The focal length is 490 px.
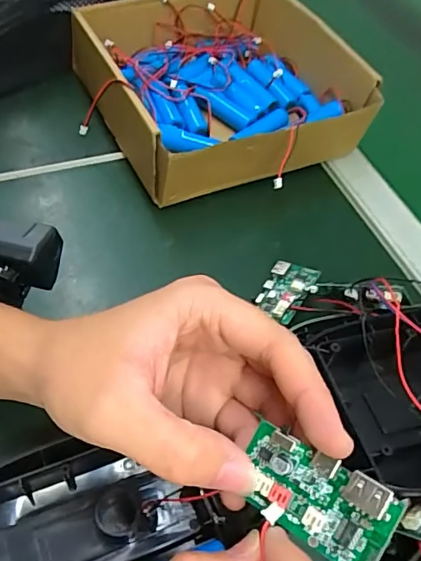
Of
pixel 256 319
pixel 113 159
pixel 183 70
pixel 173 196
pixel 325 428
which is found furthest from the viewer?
pixel 183 70

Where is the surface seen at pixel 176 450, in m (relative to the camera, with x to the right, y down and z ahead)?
(-0.012, 0.058, 0.164)

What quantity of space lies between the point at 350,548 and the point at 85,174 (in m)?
0.359

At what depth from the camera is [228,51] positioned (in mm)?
499

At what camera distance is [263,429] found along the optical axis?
189mm

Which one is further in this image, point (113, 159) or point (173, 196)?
point (113, 159)

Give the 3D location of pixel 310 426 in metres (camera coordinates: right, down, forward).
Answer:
(0.035, 0.052, 0.176)

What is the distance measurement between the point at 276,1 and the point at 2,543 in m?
0.505

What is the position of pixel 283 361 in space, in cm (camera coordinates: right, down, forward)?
(2.7, 3.0, 18.6)

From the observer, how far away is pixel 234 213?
0.437 m

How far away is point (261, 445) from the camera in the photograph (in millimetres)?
188

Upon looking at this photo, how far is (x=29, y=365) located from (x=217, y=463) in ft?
0.309

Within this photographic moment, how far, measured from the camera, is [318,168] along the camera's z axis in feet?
1.515

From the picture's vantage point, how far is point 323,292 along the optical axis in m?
0.345

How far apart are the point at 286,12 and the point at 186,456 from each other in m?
0.459

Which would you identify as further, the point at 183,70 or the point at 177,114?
the point at 183,70

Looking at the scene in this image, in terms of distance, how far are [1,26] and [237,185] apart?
23.7 centimetres

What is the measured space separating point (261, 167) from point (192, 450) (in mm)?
297

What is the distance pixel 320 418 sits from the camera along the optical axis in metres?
0.175

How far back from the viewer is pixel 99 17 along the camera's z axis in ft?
1.554

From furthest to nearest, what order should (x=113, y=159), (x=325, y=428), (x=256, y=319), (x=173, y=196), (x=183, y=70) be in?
1. (x=183, y=70)
2. (x=113, y=159)
3. (x=173, y=196)
4. (x=256, y=319)
5. (x=325, y=428)

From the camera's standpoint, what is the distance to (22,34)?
449 millimetres
